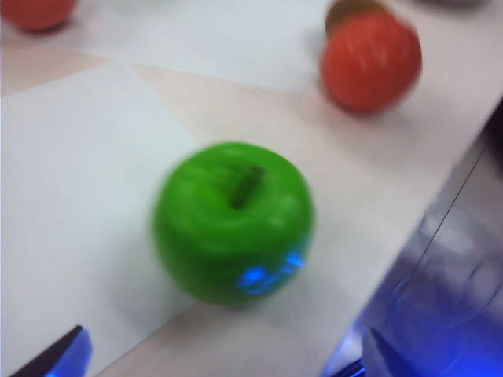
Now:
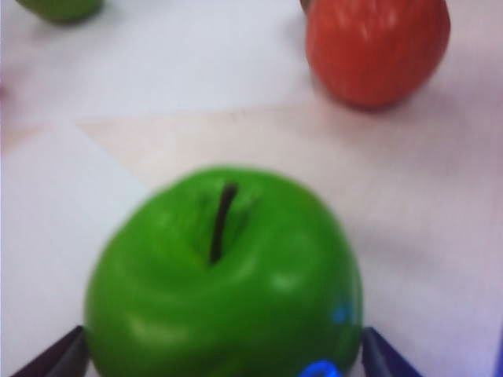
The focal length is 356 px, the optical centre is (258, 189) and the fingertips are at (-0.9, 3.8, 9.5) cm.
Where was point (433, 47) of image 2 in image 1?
[405, 82]
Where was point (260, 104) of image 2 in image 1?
[275, 89]
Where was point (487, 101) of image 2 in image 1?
[436, 126]
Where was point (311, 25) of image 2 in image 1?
[329, 47]
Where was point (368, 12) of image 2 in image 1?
[369, 50]
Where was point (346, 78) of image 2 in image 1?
[342, 87]
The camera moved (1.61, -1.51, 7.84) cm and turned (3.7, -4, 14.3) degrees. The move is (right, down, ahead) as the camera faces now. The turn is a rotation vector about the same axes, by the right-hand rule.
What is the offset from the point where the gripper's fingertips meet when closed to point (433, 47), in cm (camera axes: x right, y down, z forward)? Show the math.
Match in image 1: (405, 82)
Lens distortion: small
Without the rotation = (405, 82) rotated by (-3.7, 4, -14.3) degrees = (402, 68)
Disparity in x = 402 - 433 = -31 px
Pixels from centre = 402 - 258 = 144 px
Depth = (focal length · move right - pixels from centre · move ahead) / disparity = (356 · 1.61 - 144 · 7.84) / (-31) = (573.16 - 1128.96) / (-31) = -555.8 / (-31) = 17.9 cm
Right of the camera = (x - centre x) · depth / focal length = (433 - 258) · 17.9 / 356 = 8.8 cm
Down from the camera = (y - centre y) · depth / focal length = (47 - 189) · 17.9 / 356 = -7.1 cm
From the fingertips = (right, down, depth) - fingertips = (8.8, -7.1, 17.9) - (-0.9, 3.8, 9.5) = (9.7, -10.9, 8.4) cm
Would closing now pinch that exact spot? no
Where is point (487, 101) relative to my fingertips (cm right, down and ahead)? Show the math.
Match in image 1: (436, 126)
Lens distortion: small
Without the rotation = (436, 126) rotated by (-3.7, 4, -14.3) degrees = (446, 101)
Disparity in x = 446 - 487 = -41 px
Pixels from centre = 446 - 258 = 188 px
Depth = (focal length · move right - pixels from centre · move ahead) / disparity = (356 · 1.61 - 188 · 7.84) / (-41) = (573.16 - 1473.92) / (-41) = -900.76 / (-41) = 22.0 cm
Right of the camera = (x - centre x) · depth / focal length = (487 - 258) · 22.0 / 356 = 14.2 cm
Down from the camera = (y - centre y) · depth / focal length = (101 - 189) · 22.0 / 356 = -5.4 cm
From the fingertips = (right, down, depth) - fingertips = (14.2, -5.4, 22.0) - (-0.9, 3.8, 9.5) = (15.1, -9.2, 12.5) cm
Would closing now pinch that exact spot? no
